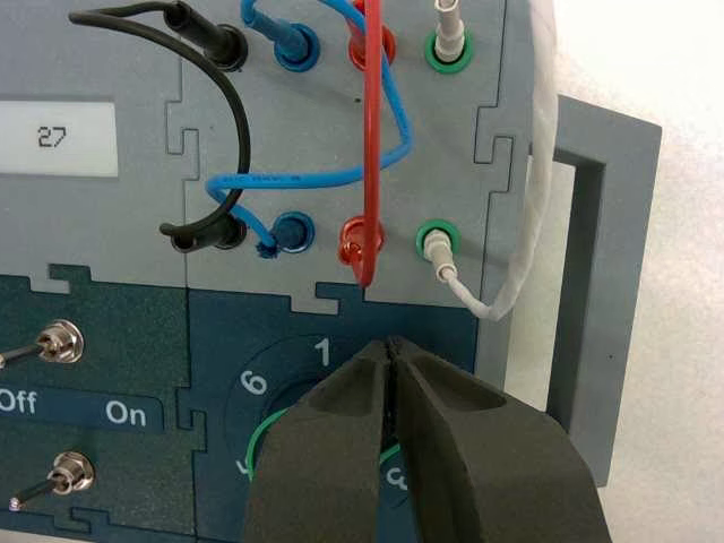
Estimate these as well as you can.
Please report how much more distance separates the camera from the point at x=484, y=167 than from the point at x=533, y=465.
Answer: 75 mm
Please report how much more distance separates the camera from the point at x=242, y=449 than from the point at x=485, y=165.
Answer: 28 mm
Please report how much more distance separates the camera from the point at x=351, y=291 than from the point at x=575, y=476.
Answer: 88 mm
what depth is the point at x=51, y=293 at
Answer: 174 mm
If you measured straight from the point at x=51, y=293 to the point at x=242, y=449 with a ruler, what would you get?
Answer: 90 mm
Measure the point at x=485, y=165 to the point at x=575, y=476, straight line.
Answer: 99 mm
what is distance between the point at x=484, y=167 and the point at x=351, y=291
Answer: 57 mm
